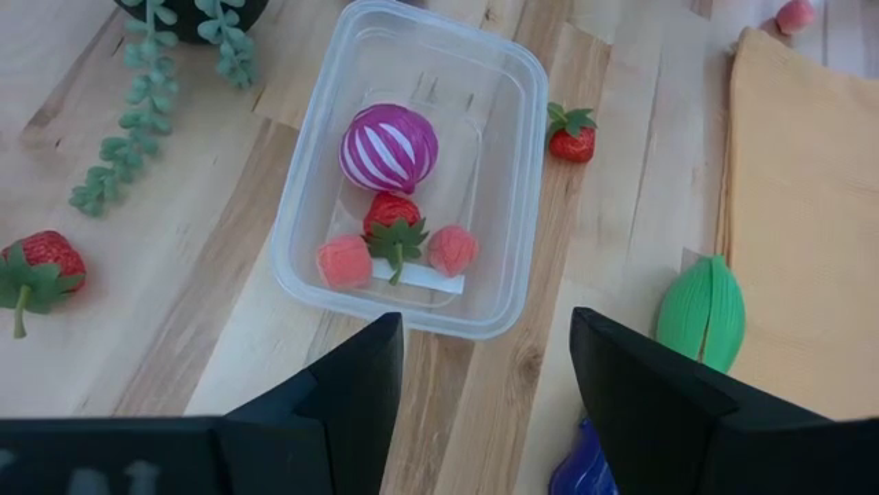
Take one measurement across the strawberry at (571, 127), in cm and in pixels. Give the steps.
True span ≈ 3.2 cm
Opposite edges: (570, 159), (572, 110)
Span in pixels = √((572 - 570)² + (159 - 110)²) = 49 px
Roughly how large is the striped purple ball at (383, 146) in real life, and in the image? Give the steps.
True span ≈ 4.9 cm
Opposite edges: (344, 137), (436, 160)
Span in pixels = √((436 - 344)² + (160 - 137)²) = 95 px
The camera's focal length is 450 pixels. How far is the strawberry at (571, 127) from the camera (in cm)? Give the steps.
Depth = focal length × true span / span in pixels = 450 × 3.2 / 49 = 29.4 cm
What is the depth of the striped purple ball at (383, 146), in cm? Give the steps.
Depth = focal length × true span / span in pixels = 450 × 4.9 / 95 = 23.2 cm
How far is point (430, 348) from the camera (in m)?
0.252
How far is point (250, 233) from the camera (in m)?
0.243
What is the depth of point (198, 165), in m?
0.245
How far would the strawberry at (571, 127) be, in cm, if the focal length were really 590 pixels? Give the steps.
Depth = focal length × true span / span in pixels = 590 × 3.2 / 49 = 38.5 cm
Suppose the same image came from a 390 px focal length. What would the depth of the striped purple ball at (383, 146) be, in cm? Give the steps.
Depth = focal length × true span / span in pixels = 390 × 4.9 / 95 = 20.1 cm
